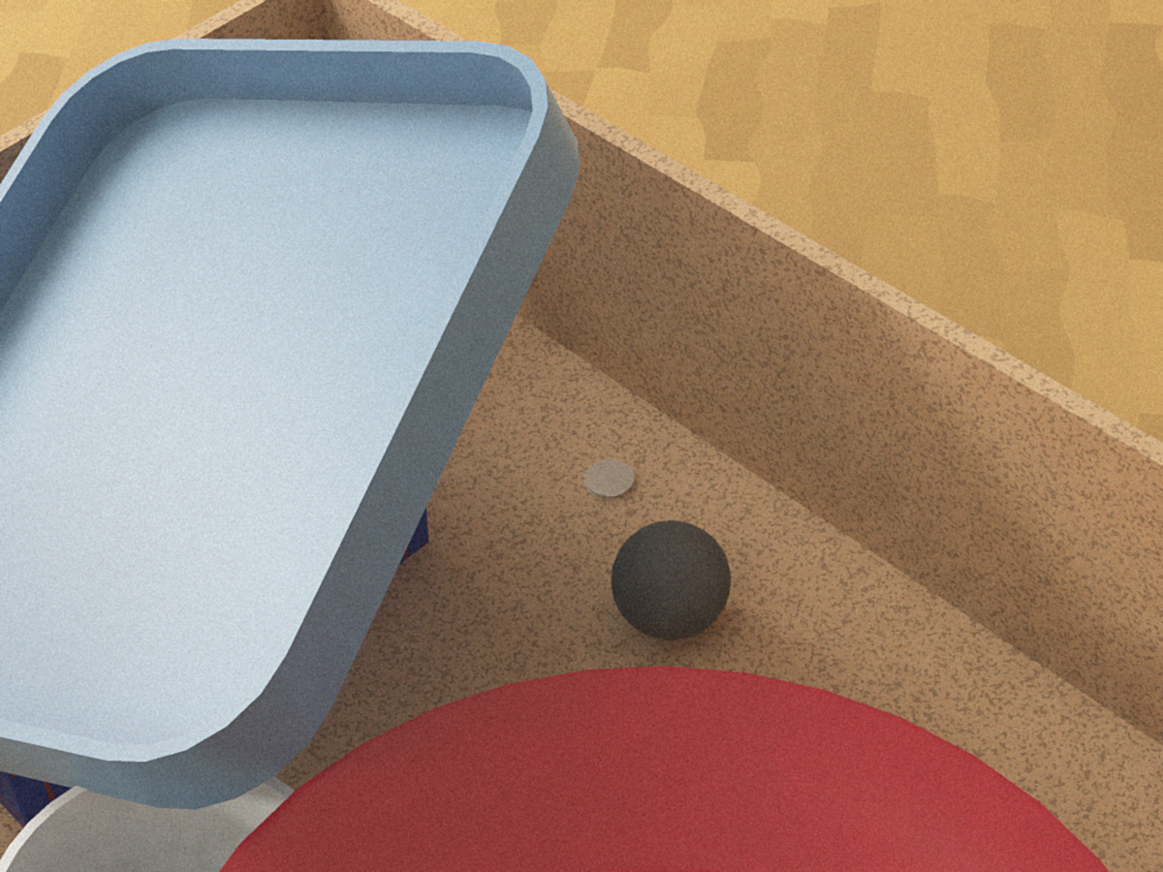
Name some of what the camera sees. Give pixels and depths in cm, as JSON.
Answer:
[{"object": "tray", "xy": [242, 382], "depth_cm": 65.9}, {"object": "coin", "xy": [610, 479], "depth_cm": 78.7}]

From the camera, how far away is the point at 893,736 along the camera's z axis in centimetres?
59.0

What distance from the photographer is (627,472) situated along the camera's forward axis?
788 millimetres

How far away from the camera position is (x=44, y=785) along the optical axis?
2.251 feet

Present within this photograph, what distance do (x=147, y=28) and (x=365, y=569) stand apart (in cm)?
50.1

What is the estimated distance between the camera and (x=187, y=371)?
671 millimetres

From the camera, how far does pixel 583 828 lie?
58.3 centimetres

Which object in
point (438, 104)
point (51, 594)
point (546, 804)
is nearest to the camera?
point (546, 804)

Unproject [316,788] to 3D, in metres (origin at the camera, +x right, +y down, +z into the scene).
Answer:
(-0.069, 0.092, 0.573)

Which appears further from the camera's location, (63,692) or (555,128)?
(555,128)

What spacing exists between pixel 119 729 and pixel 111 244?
0.192 meters

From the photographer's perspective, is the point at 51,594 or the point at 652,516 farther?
the point at 652,516

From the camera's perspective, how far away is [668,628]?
715 millimetres

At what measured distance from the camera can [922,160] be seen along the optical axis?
907mm

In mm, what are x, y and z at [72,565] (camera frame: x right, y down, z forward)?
(-149, 38, 640)

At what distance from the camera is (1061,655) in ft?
2.319

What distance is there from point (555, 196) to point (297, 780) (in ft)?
0.682

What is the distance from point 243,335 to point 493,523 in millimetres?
143
